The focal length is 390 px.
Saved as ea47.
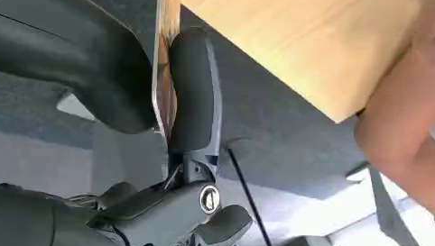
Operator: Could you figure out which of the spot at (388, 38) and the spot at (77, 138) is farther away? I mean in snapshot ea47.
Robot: spot at (77, 138)
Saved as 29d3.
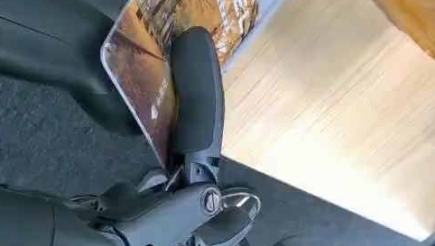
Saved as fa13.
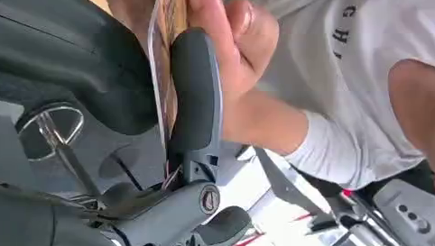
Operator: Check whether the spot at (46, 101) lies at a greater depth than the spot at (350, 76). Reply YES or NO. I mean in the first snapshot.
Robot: YES
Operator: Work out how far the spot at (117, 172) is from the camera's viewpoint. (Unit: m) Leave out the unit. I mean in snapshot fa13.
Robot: 2.46
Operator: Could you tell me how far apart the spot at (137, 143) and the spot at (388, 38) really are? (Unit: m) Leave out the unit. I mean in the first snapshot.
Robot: 1.01
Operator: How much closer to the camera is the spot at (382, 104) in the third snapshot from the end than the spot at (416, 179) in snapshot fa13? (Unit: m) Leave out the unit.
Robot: 1.08
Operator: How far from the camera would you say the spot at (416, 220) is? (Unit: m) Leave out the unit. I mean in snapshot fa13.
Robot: 1.58
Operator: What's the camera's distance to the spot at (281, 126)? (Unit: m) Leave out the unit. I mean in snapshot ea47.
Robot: 2.39
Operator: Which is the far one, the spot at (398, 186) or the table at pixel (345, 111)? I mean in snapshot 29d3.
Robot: spot at (398, 186)
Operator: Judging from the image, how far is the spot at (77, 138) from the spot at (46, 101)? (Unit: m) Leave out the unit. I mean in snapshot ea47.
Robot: 0.32
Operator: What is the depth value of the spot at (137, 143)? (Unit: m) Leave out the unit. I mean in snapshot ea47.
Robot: 1.33
